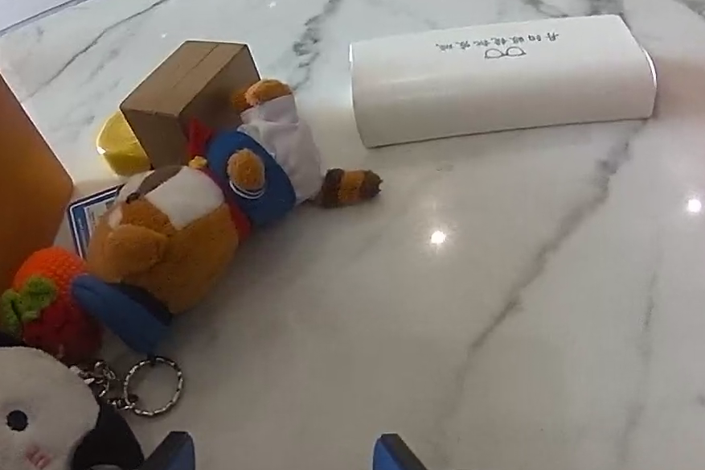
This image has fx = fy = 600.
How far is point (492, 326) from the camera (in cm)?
22.7
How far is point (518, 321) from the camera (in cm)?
22.5
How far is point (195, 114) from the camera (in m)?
0.27
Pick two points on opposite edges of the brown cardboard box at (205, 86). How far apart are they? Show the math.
Real size ~ 7.1 cm
Edge pixels: (136, 136), (251, 55)
Size in the image = sqrt((251 - 136)**2 + (136 - 55)**2) = 141 px
